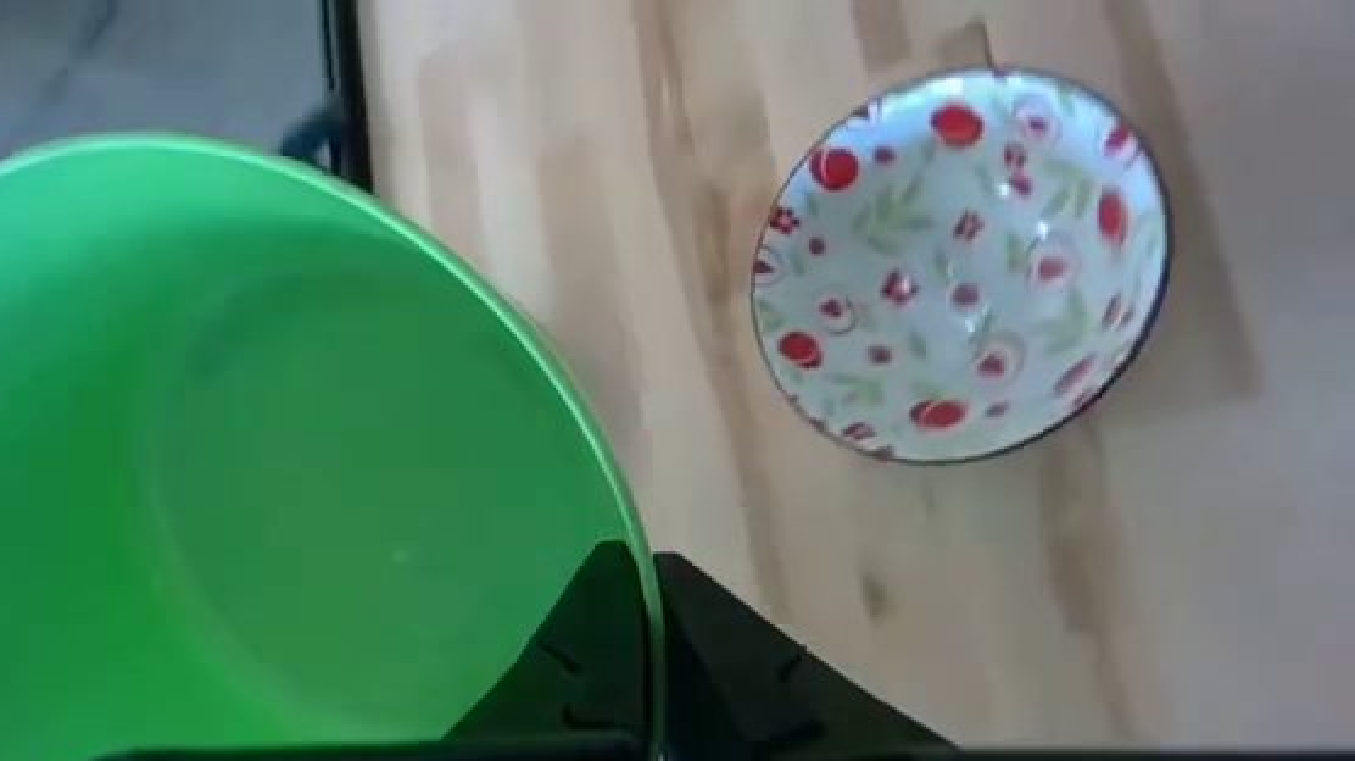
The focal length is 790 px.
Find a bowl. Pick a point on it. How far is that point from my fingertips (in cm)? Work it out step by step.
Where the fingertips would meet: at (655, 584), depth: about 11.0 cm
Bowl: at (961, 257), depth: about 27.6 cm
Forward = object depth - fingertip depth = 27.6 - 11.0 = 16.6 cm
Right of the fingertips: about 12.3 cm
Down from the fingertips: about -8.6 cm
Straight-line distance = sqrt(forward^2 + right^2 + down^2) = sqrt(16.6^2 + 12.3^2 + (-8.6)^2) = 22.4 cm
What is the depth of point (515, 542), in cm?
13.7
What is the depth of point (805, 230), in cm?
27.9
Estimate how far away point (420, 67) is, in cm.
50.0
